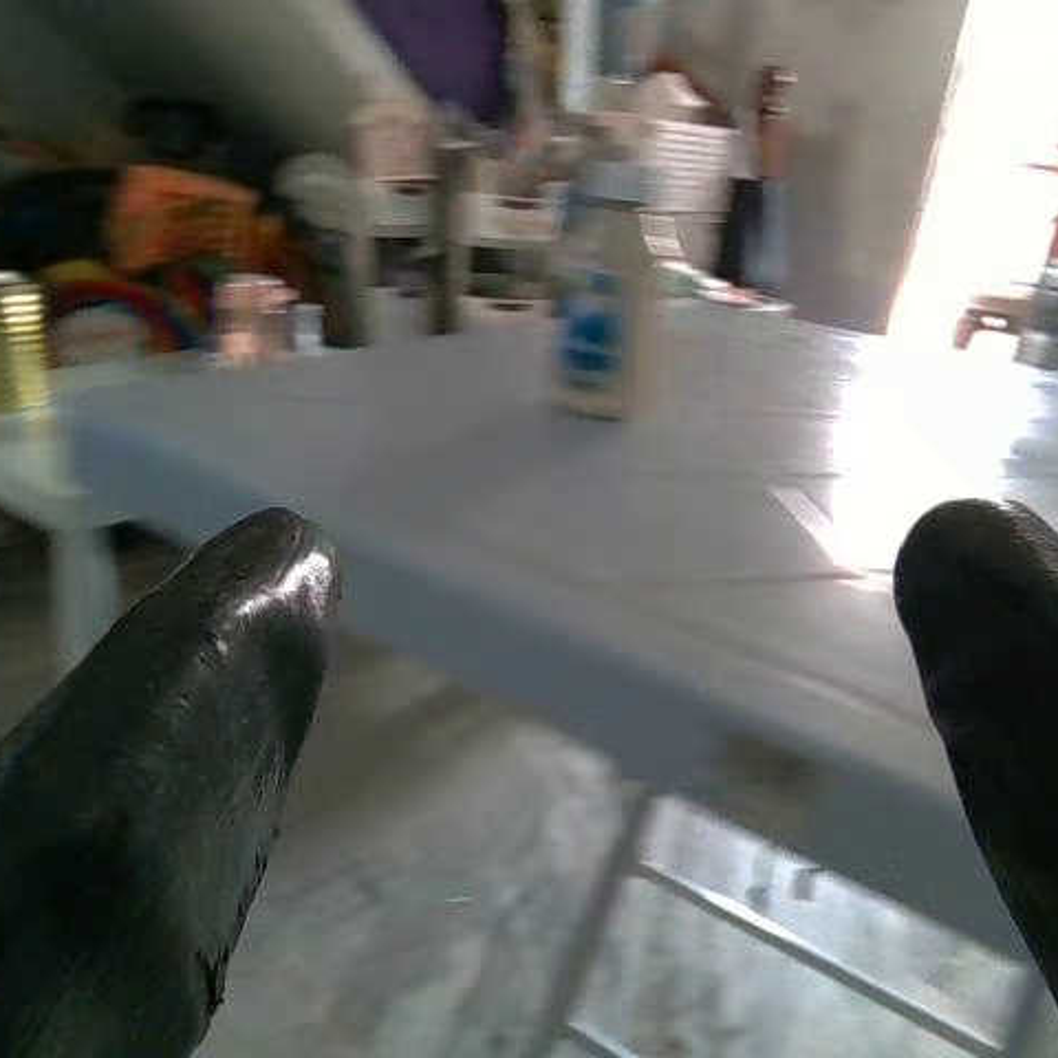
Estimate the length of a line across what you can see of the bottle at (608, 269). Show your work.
True size ≈ 13.8 cm
Endpoints: (603, 417), (612, 160)
Size in the image = sqrt((612 - 603)^2 + (417 - 160)^2) = 257 px
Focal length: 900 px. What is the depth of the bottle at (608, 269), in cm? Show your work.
Distance from the camera = focal length * true size / size in the image = 900 * 13.8 / 257 = 48.3 cm
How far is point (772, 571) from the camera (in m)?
0.345
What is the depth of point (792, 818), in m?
0.253
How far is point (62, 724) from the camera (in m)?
0.063
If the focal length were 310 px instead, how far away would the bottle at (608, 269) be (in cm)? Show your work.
Distance from the camera = focal length * true size / size in the image = 310 * 13.8 / 257 = 16.6 cm
